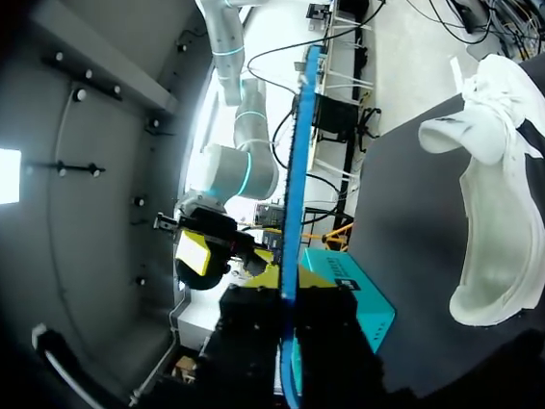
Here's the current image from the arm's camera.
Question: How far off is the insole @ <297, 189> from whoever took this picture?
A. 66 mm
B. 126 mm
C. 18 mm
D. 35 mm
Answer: A.

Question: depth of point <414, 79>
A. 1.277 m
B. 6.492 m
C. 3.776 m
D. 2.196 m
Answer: A.

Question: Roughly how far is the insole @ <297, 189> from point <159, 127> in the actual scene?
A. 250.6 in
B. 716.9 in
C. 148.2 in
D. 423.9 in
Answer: C.

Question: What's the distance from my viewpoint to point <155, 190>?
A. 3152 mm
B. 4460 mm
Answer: A.

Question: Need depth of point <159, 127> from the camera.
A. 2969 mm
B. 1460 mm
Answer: A.

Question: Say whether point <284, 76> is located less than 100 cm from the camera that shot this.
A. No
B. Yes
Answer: A.

